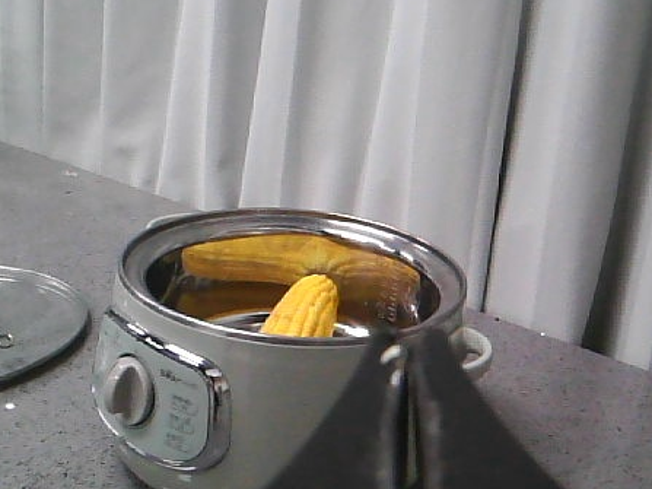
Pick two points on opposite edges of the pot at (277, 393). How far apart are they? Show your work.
Physical span: about 25.2 cm
Edge pixels: (102, 419), (416, 239)
Span in the image = sqrt((416 - 102)^2 + (419 - 239)^2) = 362 px
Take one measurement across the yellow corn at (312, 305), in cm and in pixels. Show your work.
Physical span: about 4.8 cm
Edge pixels: (276, 305), (339, 305)
Span in the image = 339 - 276 = 63 px
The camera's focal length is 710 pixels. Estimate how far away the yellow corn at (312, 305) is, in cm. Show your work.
Depth = focal length * physical span / span in the image = 710 * 4.8 / 63 = 54.1 cm
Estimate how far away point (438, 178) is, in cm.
78.5
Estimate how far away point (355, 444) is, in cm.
8.0
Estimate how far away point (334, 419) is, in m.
0.086
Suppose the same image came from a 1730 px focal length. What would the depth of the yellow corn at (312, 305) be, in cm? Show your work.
Depth = focal length * physical span / span in the image = 1730 * 4.8 / 63 = 131.8 cm
